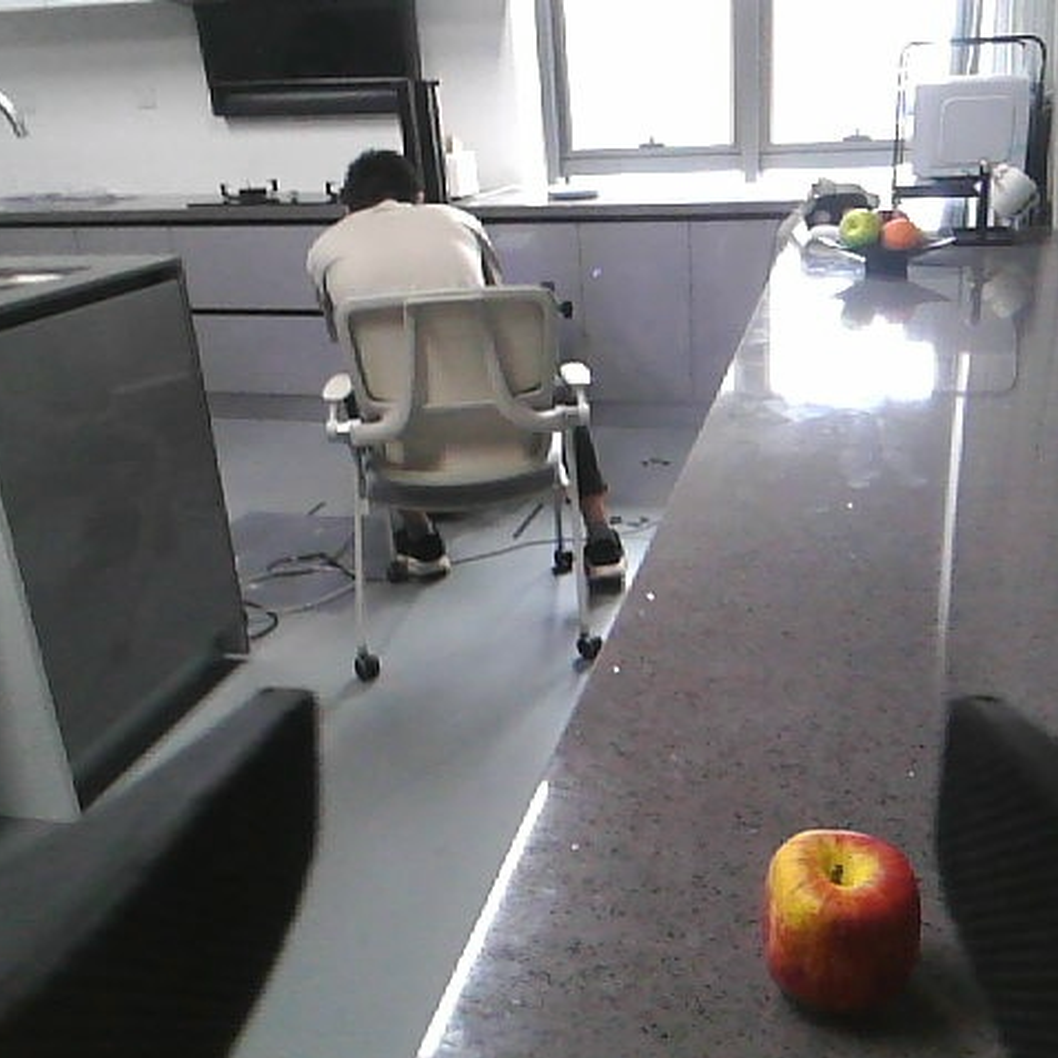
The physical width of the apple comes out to 0.07 m.
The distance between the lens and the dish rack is 2.99 m.
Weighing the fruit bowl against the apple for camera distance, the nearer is the apple.
